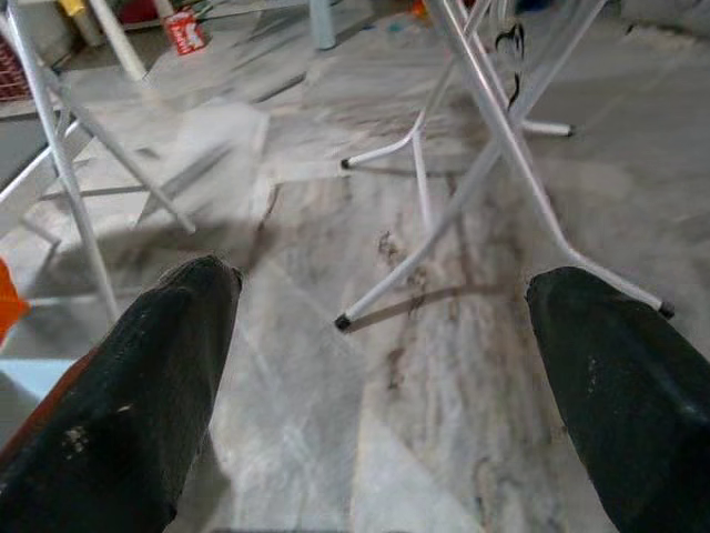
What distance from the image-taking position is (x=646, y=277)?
0.846m

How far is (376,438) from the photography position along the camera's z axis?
74.7 cm

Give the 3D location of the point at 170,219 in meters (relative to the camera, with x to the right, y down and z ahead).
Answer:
(-0.486, -0.112, 1.165)

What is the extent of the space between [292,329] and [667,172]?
0.893 meters

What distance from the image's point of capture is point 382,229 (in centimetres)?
102.9

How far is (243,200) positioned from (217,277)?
1.134 m

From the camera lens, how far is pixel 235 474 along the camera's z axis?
74.2 centimetres

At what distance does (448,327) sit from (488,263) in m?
0.169

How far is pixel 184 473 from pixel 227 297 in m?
0.033

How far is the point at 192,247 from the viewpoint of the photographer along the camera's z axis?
1.091 m

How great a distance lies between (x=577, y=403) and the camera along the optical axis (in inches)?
3.19

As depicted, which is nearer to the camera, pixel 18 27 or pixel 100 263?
pixel 18 27

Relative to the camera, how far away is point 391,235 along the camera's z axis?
1013 millimetres

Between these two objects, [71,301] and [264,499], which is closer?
[264,499]

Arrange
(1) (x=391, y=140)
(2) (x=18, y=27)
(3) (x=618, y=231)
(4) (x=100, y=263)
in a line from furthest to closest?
(1) (x=391, y=140)
(3) (x=618, y=231)
(4) (x=100, y=263)
(2) (x=18, y=27)

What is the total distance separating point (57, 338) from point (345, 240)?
65.7cm

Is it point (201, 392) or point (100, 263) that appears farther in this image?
point (100, 263)

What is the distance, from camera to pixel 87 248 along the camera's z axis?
762 mm

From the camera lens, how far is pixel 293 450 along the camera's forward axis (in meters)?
0.754

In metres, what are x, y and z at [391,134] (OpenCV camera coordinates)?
(0.096, -0.353, 1.245)

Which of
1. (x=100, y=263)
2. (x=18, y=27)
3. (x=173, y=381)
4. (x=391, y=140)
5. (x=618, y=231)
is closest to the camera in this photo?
(x=173, y=381)

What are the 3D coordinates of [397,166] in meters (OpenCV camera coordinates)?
(0.107, -0.248, 1.156)

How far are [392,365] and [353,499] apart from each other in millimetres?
230
